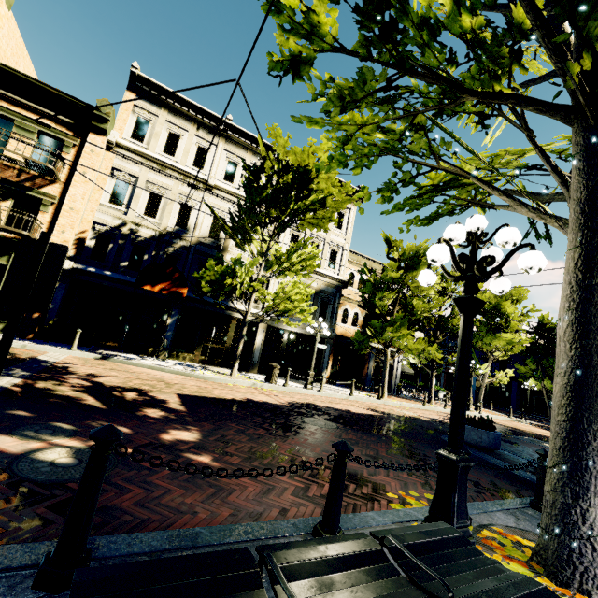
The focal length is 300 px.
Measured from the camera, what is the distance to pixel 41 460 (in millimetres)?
3391

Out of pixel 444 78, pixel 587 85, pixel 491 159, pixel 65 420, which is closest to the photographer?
pixel 587 85

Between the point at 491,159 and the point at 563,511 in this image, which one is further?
the point at 491,159

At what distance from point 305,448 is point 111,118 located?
17.2 m

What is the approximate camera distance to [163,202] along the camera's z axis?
16.4 metres

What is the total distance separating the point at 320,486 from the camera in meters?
4.20

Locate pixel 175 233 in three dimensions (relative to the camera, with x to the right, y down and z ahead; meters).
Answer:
(-6.77, -3.60, 16.36)

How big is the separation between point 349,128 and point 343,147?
1.89 ft

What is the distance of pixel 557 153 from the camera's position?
5.52 meters

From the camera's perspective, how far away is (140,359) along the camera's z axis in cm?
1362

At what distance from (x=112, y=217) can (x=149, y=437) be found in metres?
14.0

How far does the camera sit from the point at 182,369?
42.4 feet

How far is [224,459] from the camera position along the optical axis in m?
4.48

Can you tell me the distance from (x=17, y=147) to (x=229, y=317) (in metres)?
12.2

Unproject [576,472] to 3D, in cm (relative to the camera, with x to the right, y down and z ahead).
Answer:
(269, 168, 289)

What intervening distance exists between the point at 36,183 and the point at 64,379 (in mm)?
10993

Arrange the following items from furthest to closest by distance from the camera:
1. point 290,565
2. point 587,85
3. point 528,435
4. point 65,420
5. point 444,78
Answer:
point 528,435 > point 65,420 > point 444,78 > point 587,85 > point 290,565

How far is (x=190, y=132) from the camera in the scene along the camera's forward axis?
17.1 metres

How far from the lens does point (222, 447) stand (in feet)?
16.3

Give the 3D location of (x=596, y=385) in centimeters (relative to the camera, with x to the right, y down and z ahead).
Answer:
(287, 83, 288)

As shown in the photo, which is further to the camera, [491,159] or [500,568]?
[491,159]

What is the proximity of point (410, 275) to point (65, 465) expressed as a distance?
17561 mm

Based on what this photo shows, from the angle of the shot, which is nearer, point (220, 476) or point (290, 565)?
point (290, 565)
